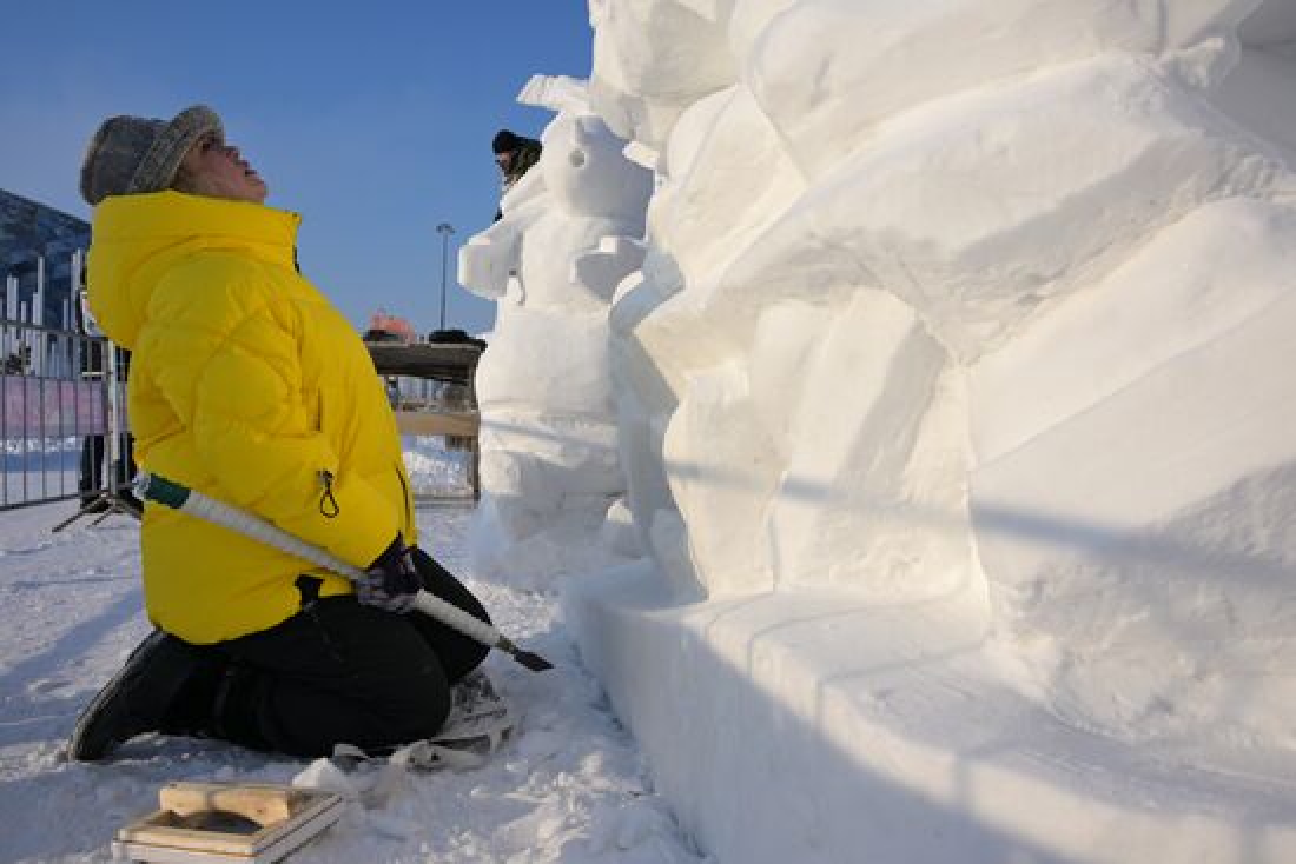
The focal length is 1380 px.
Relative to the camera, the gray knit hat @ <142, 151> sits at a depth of 7.6 ft.
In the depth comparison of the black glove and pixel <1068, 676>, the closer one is pixel <1068, 676>.
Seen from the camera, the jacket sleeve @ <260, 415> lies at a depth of 7.0 ft.
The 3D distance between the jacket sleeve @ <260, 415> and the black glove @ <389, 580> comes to 1.1 ft.
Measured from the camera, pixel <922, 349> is 6.1 ft away.
